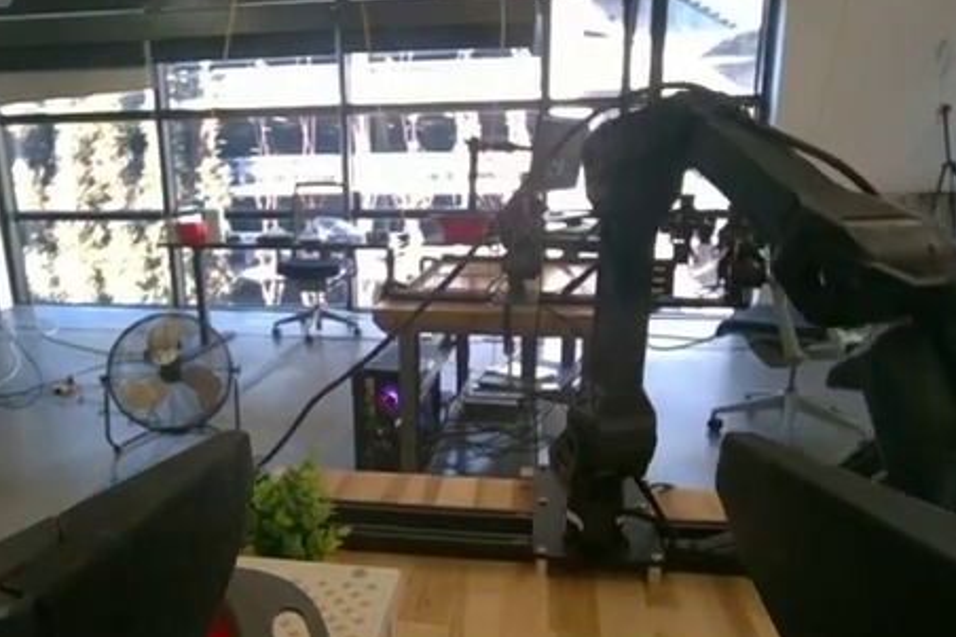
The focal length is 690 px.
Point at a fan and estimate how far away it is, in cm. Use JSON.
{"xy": [170, 365], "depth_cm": 314.4}
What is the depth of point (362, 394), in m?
2.583
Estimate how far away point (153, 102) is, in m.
4.671
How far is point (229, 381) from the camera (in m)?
3.191
